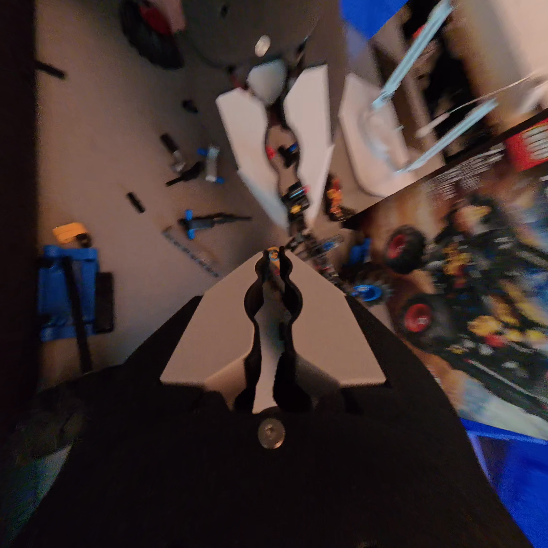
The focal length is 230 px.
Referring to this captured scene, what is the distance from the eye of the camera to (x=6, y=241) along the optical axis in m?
0.124

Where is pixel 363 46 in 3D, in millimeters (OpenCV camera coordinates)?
(178, -454, 458)

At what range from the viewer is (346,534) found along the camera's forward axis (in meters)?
0.037

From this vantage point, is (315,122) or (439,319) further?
(439,319)

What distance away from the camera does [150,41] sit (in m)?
0.194

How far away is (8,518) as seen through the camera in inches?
4.12

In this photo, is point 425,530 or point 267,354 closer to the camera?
point 425,530

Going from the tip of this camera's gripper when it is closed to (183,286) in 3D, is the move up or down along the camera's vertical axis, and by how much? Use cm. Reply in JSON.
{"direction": "down", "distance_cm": 2.4}

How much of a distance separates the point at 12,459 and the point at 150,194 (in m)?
0.171

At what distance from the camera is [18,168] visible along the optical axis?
136mm

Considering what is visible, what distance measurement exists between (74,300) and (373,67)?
0.623 metres

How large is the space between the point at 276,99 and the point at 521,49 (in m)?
0.247

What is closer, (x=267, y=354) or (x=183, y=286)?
(x=183, y=286)

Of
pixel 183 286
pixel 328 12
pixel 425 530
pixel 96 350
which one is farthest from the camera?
pixel 183 286

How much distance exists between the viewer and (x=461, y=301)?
231mm

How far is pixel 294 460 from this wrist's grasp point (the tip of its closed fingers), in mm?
119

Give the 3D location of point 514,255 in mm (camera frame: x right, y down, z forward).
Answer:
(203, -16, 195)

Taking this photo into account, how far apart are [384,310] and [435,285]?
0.069m

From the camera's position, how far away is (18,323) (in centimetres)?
12.0

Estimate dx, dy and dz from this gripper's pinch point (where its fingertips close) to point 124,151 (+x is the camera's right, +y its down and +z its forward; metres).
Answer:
(-0.118, -0.082, 0.029)

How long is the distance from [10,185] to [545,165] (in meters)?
0.358

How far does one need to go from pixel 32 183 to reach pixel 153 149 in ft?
0.280

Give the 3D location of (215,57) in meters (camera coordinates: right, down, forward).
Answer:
(-0.031, -0.116, 0.123)

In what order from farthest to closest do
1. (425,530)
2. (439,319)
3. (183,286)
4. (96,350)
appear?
(439,319) > (183,286) > (96,350) > (425,530)

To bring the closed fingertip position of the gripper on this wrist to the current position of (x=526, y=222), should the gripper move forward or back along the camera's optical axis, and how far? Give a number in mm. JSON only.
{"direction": "forward", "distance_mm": 34}

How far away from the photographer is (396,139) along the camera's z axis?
0.425 metres

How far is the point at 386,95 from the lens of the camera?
0.394 metres
